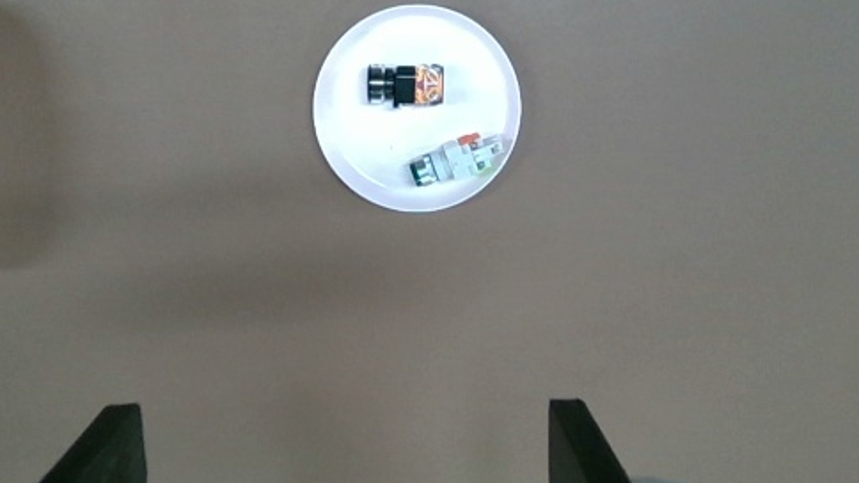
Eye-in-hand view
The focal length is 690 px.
The plate near 370,142 — how wide is it in reality?
A. 1517 mm
B. 374 mm
C. 186 mm
D. 753 mm
C
